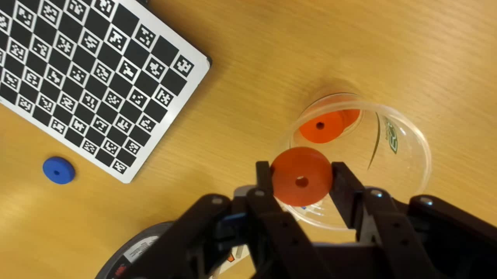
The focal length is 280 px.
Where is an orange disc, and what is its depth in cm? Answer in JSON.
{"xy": [301, 167], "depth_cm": 15.4}
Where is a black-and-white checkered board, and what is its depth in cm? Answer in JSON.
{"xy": [104, 73], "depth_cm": 27.4}
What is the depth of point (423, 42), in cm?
23.4
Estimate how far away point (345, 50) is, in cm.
24.6
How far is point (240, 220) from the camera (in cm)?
11.7
